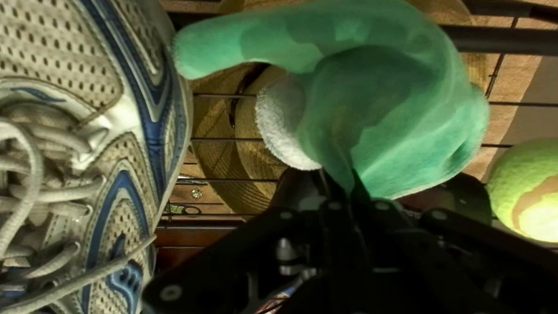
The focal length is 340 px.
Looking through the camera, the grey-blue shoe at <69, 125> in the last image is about 14.6 cm away.
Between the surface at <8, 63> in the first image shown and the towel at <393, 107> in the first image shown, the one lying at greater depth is the towel at <393, 107> in the first image shown.
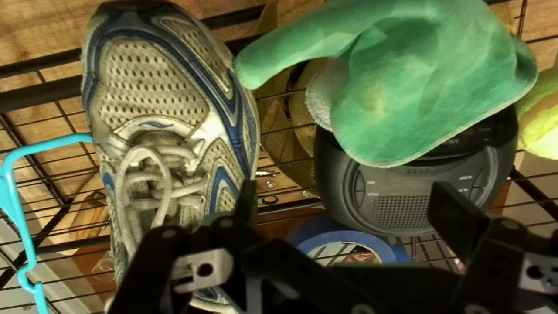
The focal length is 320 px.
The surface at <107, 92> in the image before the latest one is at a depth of 14.2 cm.
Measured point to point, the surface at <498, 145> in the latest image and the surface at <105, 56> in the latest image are 25.7 cm apart.
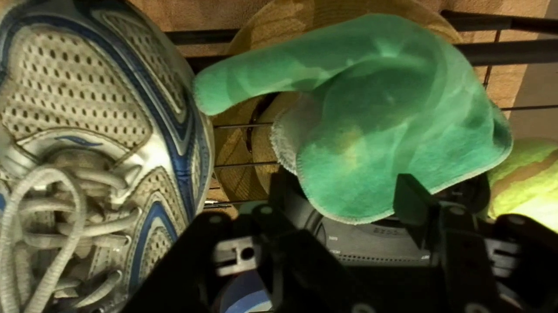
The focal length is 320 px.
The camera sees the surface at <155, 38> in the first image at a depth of 15.0 cm.
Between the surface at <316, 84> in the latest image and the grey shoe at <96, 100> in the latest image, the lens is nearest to the grey shoe at <96, 100> in the latest image.
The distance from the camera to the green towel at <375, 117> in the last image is 16.2 cm.
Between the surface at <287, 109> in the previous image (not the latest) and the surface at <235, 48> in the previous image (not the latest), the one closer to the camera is the surface at <235, 48> in the previous image (not the latest).
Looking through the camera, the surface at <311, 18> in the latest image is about 33.0 cm away.
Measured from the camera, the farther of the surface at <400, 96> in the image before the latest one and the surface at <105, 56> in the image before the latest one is the surface at <400, 96> in the image before the latest one.
